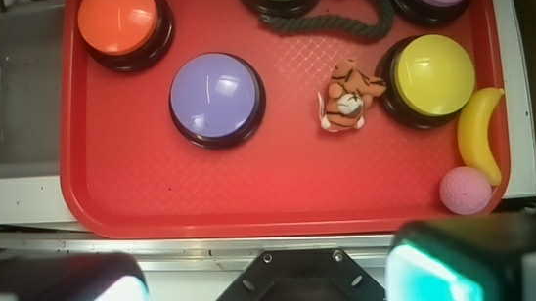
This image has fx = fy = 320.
Input: Printed on a clear overhead transparency and flipped over, which side of the purple button at (216, 95) would the tiger plush show up on, right or left?
Output: left
Input: Which direction, left or right, should a viewer glance to move from the purple button at (216, 95) over to the tiger plush in this picture?
Output: right
Input: Which side should I shove the red tray at (124, 202) from, right or left, so it slides out of the frame across the closer side edge?
Output: right
Input: To bring the red tray at (124, 202) to the middle of the view, should the viewport pan left or right?
Output: left
